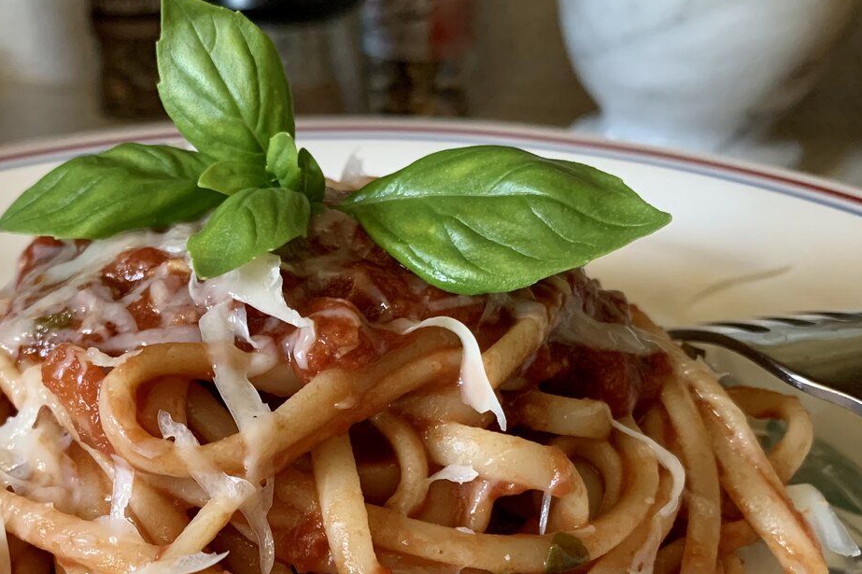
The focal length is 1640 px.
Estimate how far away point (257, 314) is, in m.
0.221
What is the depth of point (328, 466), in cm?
22.4
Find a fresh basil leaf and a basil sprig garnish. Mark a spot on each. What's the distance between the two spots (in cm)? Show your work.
Fresh basil leaf: at (499, 217), depth: about 21.5 cm
Basil sprig garnish: at (285, 184), depth: about 22.6 cm
Gap across the image: about 2.9 cm
Depth gap = 22.6 - 21.5 = 1.1 cm
Distance = sqrt(gap across the image^2 + depth gap^2) = sqrt(2.9^2 + 1.1^2) = 3.1 cm
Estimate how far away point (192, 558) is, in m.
0.211
